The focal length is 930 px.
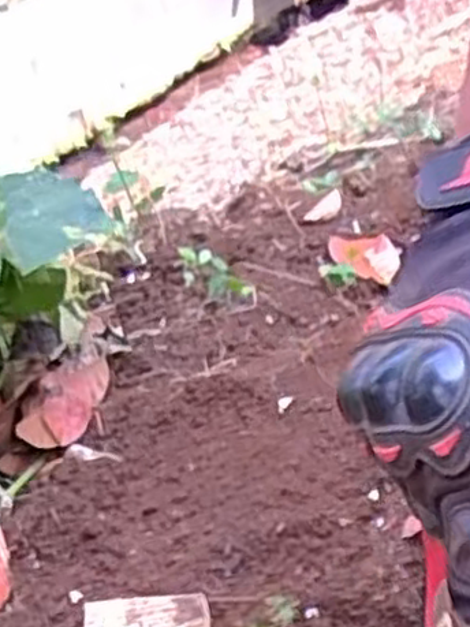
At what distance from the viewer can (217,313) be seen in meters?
0.945

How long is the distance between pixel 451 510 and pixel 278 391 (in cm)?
51.9

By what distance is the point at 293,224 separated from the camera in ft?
3.888

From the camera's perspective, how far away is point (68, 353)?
3.017 ft

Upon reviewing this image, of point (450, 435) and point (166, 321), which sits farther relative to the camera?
point (166, 321)

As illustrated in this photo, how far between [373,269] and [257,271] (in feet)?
0.415

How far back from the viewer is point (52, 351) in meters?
0.905

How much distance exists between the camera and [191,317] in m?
0.981

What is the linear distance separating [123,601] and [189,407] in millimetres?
202

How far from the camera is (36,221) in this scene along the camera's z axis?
2.609 ft

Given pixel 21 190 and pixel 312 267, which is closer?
pixel 21 190

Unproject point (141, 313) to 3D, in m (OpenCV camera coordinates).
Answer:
(-0.105, 0.000, 1.038)

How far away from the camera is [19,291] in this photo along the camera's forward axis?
877mm

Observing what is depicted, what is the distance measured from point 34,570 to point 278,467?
0.207 metres

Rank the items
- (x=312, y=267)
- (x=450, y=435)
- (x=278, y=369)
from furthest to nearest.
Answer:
(x=312, y=267) → (x=278, y=369) → (x=450, y=435)

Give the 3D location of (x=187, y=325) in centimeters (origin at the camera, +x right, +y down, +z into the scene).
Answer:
(-5.0, 1.3, 97.0)

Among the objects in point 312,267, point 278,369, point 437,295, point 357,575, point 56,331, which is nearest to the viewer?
point 437,295

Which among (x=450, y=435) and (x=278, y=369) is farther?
(x=278, y=369)

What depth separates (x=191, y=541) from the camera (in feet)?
2.245

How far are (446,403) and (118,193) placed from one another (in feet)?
5.339

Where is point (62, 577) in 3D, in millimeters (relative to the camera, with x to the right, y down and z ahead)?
(-133, 202, 691)

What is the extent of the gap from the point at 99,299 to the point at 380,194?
0.408 metres

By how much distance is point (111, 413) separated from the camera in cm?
80.7
